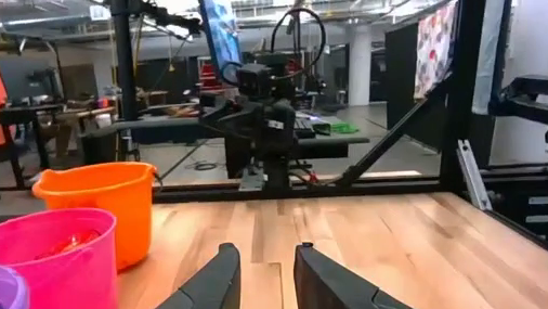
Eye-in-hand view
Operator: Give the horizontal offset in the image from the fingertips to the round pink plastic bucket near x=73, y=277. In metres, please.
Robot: 0.156 metres to the left
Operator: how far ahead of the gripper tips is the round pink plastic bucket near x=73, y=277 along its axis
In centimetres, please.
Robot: 17.2 centimetres
